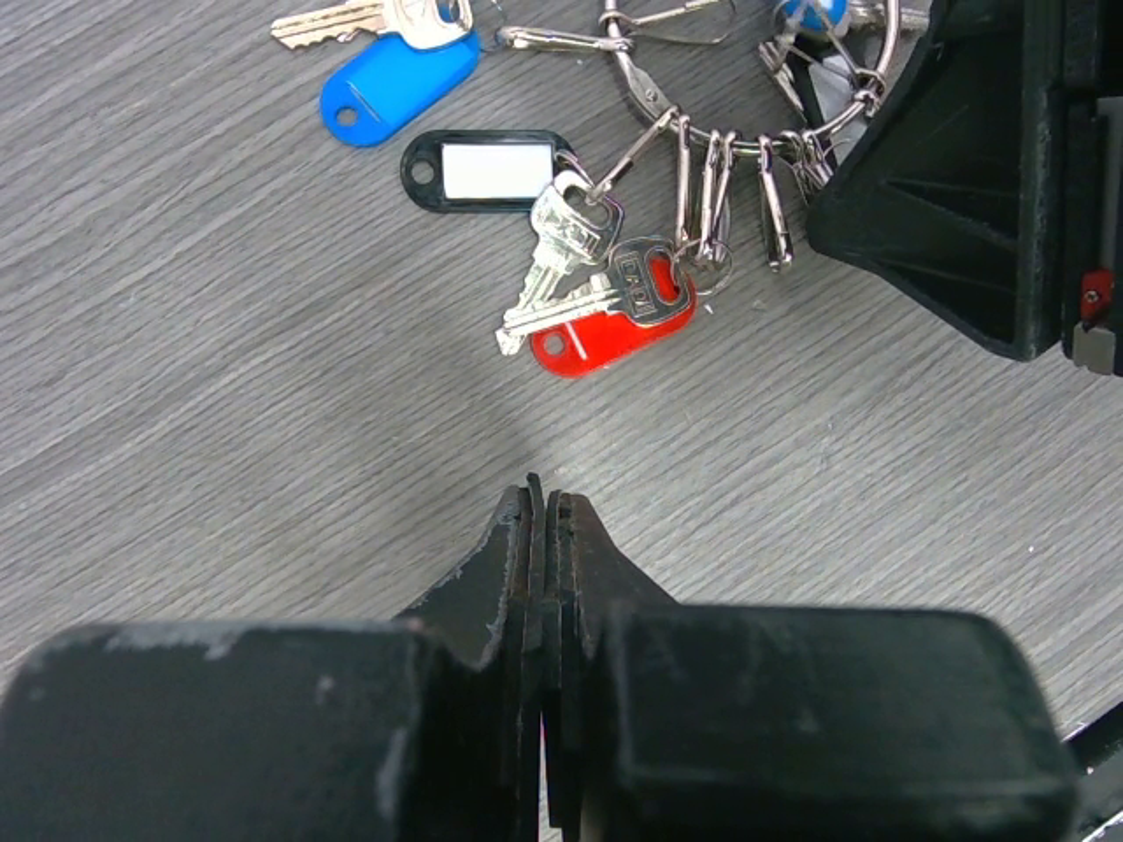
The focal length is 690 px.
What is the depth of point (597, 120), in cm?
19.3
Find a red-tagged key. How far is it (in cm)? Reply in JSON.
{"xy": [590, 342], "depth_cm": 19.1}
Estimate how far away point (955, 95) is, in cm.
13.2
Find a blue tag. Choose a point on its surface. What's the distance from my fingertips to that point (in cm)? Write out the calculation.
Where the fingertips would meet: at (547, 509), depth ≈ 14.9 cm
Blue tag: at (372, 97), depth ≈ 18.4 cm
Ahead = object depth − fingertip depth = 18.4 − 14.9 = 3.5 cm
Right of the fingertips ≈ -4.8 cm
Down from the fingertips ≈ -10.6 cm
Total distance = √(ahead² + right² + down²) = √(3.5² + (-4.8)² + (-10.6)²) = 12.2 cm
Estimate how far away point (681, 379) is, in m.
0.20
